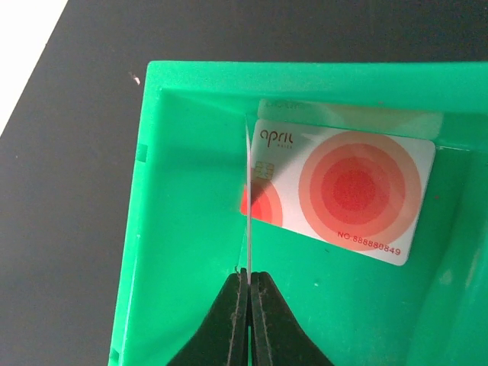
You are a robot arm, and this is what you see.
The card: how wide, in cm? Answer: Roughly 5.3 centimeters.
Figure out the length of the card. Answer in cm. Answer: Roughly 8.2 centimeters.
How far away from the viewer does the card sit, in cm? Answer: Roughly 13.9 centimeters.
Say the depth of the green tray. Answer in cm. Answer: Roughly 14.1 centimeters.
